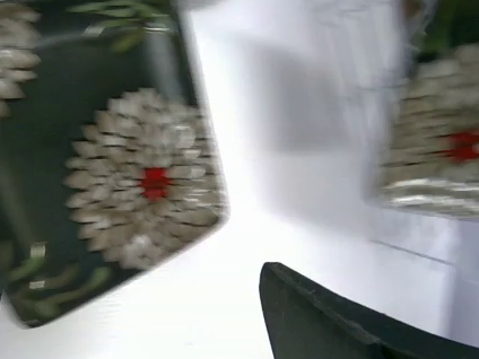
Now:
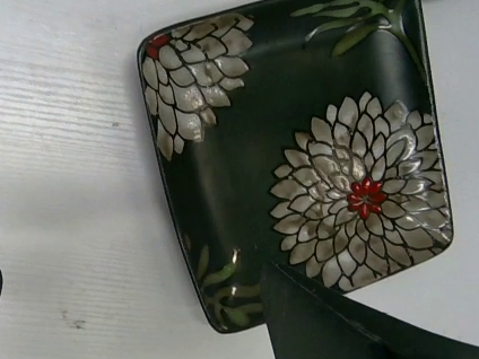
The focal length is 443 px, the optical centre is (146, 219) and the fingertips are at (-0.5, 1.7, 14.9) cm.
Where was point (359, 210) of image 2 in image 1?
[151, 195]
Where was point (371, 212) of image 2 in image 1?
[160, 197]
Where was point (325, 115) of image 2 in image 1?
[107, 108]
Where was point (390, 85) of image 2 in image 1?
[166, 81]
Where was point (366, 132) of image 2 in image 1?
[149, 124]
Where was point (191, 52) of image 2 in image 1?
out of view
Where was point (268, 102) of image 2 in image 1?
[58, 94]
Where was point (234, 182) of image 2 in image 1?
[30, 175]
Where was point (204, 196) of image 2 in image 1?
[0, 190]
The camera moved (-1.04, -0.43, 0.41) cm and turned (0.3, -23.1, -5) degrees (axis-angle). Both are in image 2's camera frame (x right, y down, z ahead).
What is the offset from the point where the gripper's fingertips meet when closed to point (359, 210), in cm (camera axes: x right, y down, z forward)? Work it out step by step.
Same point in image 1: (151, 195)
Lens distortion: small, but the shift is too small to rely on once the turn is undone
Estimated depth ≈ 30.4 cm
Right of the camera = (x − centre x) × depth / focal length = (359 − 146) × 30.4 / 443 = 14.6 cm
Down from the camera = (y − centre y) × depth / focal length = (210 − 219) × 30.4 / 443 = -0.6 cm
From the fingertips = (right, down, depth) − fingertips = (14.6, -0.6, 30.4) − (-0.5, 1.7, 14.9) = (15.1, -2.3, 15.5) cm
Would closing now pinch that exact spot? no
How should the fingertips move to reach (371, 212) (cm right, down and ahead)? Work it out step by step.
Same point in image 1: (160, 197)
Lens distortion: small, but the shift is too small to rely on once the turn is undone
Estimated depth ≈ 30.5 cm
Right of the camera = (x − centre x) × depth / focal length = (371 − 146) × 30.5 / 443 = 15.5 cm
Down from the camera = (y − centre y) × depth / focal length = (212 − 219) × 30.5 / 443 = -0.5 cm
From the fingertips = (right, down, depth) − fingertips = (15.5, -0.5, 30.5) − (-0.5, 1.7, 14.9) = (16.0, -2.2, 15.6) cm
Would closing now pinch that exact spot? no
